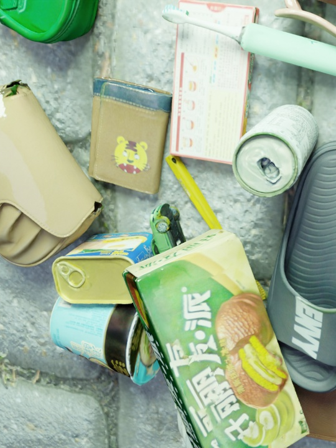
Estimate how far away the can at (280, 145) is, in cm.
52.5
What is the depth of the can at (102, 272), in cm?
65.5
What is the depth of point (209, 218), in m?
0.618
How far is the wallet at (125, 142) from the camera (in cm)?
62.3
